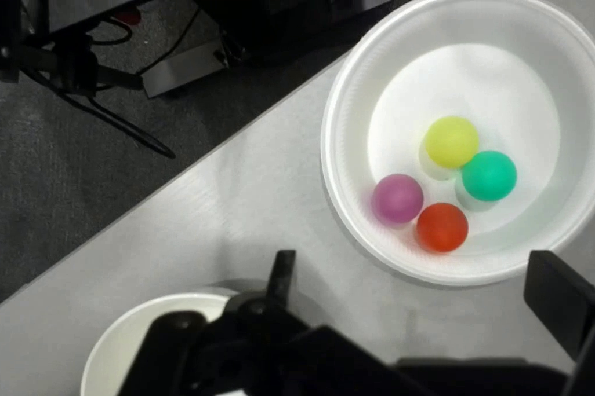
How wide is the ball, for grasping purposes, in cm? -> The ball: about 3.9 cm.
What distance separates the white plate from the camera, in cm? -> It's about 33.6 cm away.
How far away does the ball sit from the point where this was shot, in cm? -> 31.6 cm, roughly.
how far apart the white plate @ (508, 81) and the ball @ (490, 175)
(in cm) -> About 8.1 cm apart.
